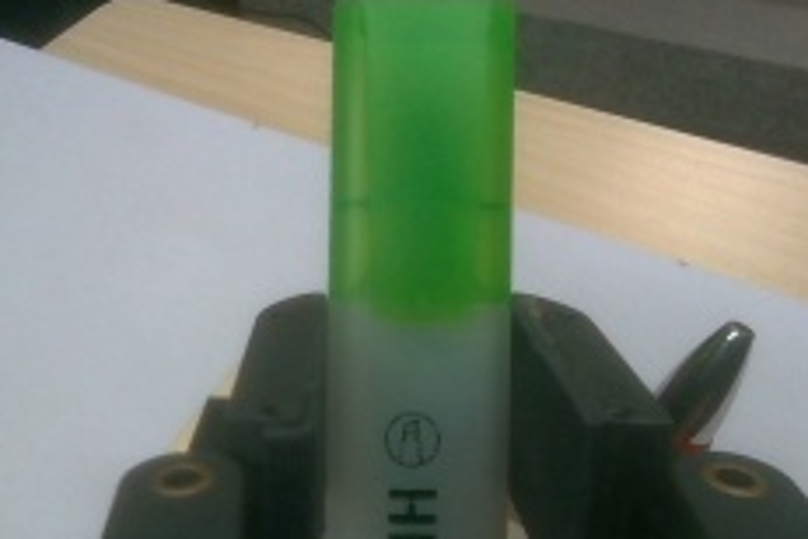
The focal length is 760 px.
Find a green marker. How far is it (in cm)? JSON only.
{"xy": [424, 47], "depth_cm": 7.8}
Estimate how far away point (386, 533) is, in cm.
8.1
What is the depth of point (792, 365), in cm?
25.1
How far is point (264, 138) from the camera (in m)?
0.359
